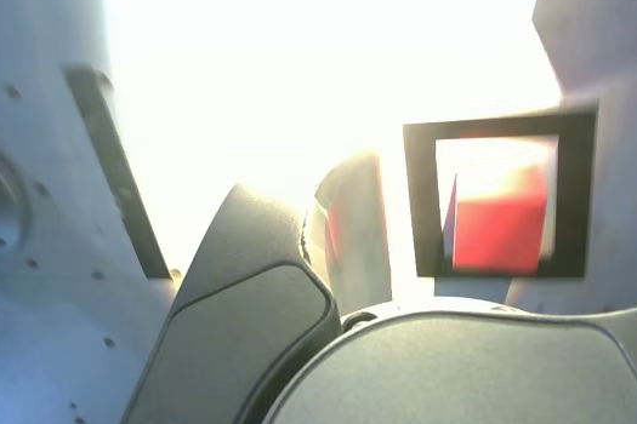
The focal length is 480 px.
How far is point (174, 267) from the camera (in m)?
0.319
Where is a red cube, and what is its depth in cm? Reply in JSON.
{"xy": [502, 219], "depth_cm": 22.5}
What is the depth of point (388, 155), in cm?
25.8
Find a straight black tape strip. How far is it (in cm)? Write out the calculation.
Location: (115, 168)
Edges: (79, 68), (162, 278)
Span in pixels = √((162 - 79)² + (278 - 68)²) = 226 px
Real span ≈ 14.7 cm
Distance from the camera = focal length · real span / span in pixels = 480 · 14.7 / 226 = 31.2 cm
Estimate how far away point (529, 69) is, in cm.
22.7
